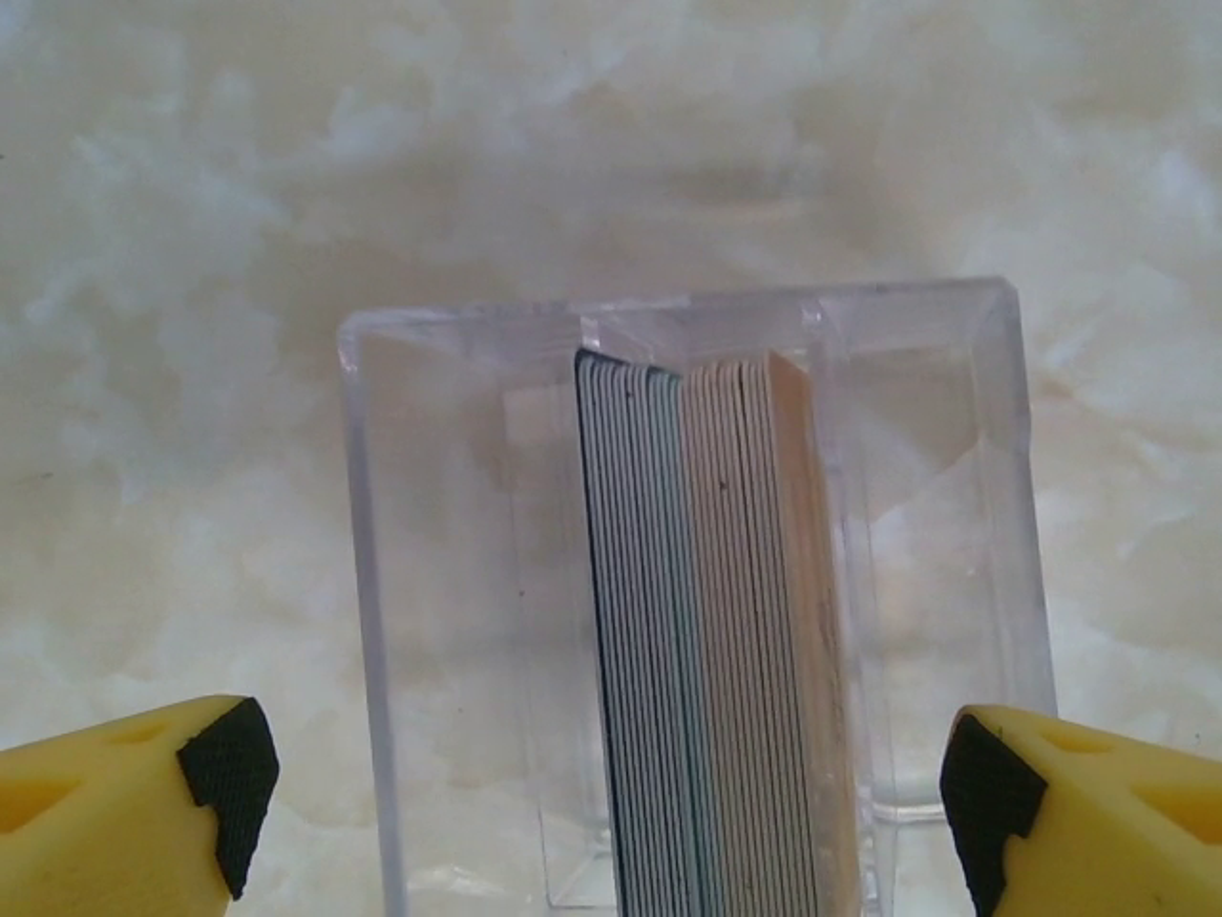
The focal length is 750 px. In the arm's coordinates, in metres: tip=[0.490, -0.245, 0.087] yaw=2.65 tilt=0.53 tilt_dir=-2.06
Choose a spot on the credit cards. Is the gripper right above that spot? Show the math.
Credit cards: at (716, 633)
Where the gripper would land: (604, 739)
Error right in the image ≈ 0.013 m
Error up in the image ≈ 0.014 m
Image right, in the arm's axes = (cos(yaw), sin(yaw)) = (cos(2.65), sin(2.65)) = (-0.882, 0.472)
Image up, in the arm's axes = (-sin(yaw), cos(yaw)) = (-0.472, -0.882)
Move = error right * image right + error up * image up = 0.013 * (-0.882, 0.472) + 0.014 * (-0.472, -0.882) = (-0.018, -0.006) m
New position = tip + move = (0.490, -0.245) + (-0.018, -0.006) = (0.472, -0.251) m
Distance to move = sqrt((-0.018)^2 + (-0.006)^2) = 0.019 m
Lined up (within 0.02 m)? 0.019 < 0.02, so yes
